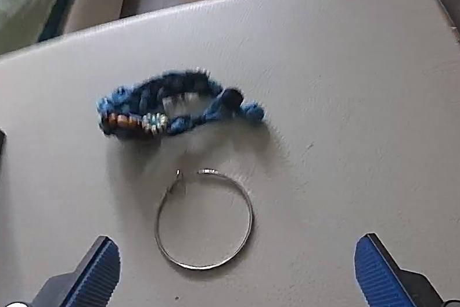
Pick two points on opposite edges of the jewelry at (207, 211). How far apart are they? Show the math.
Physical span ≈ 5.3 cm
Edge pixels: (182, 268), (225, 174)
Apparent span = √((225 − 182)² + (268 − 174)²) = 103 px
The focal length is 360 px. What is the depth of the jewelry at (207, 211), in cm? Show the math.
Distance from the camera = focal length × physical span / apparent span = 360 × 5.3 / 103 = 18.5 cm
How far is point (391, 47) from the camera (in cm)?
19.8
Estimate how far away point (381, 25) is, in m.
0.21
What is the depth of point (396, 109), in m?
0.18
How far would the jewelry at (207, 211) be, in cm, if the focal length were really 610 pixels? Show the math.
Distance from the camera = focal length × physical span / apparent span = 610 × 5.3 / 103 = 31.4 cm
